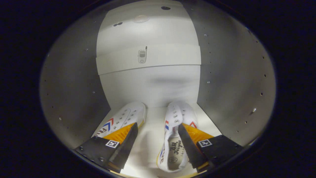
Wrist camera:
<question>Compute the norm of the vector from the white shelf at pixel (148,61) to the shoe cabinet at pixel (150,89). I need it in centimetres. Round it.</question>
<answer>roughly 9 cm</answer>
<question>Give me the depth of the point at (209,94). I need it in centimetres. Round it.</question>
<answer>Its depth is about 19 cm.</answer>
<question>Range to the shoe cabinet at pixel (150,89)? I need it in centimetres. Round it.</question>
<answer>Looks like 25 cm.</answer>
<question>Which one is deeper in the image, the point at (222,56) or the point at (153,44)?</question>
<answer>The more distant is the point at (153,44).</answer>
